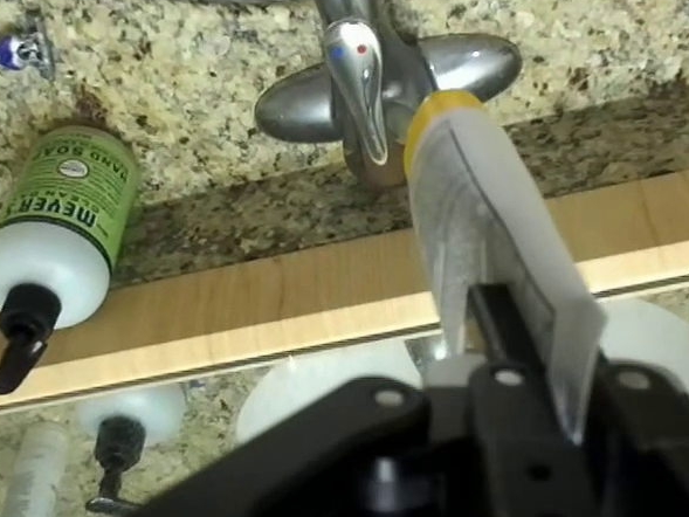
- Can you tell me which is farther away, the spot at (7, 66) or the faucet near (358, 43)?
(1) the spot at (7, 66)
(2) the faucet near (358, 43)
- 1
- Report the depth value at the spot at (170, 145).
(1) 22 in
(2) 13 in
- 1
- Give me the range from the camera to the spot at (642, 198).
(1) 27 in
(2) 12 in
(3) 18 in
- 3
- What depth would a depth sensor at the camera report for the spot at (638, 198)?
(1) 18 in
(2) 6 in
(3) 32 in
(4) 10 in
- 1
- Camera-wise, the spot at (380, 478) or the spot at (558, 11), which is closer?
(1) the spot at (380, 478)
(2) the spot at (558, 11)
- 1
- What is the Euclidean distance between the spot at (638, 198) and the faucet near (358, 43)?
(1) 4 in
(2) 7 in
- 2
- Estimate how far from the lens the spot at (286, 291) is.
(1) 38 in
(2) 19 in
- 2
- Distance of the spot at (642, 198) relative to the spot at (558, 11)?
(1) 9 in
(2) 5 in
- 2
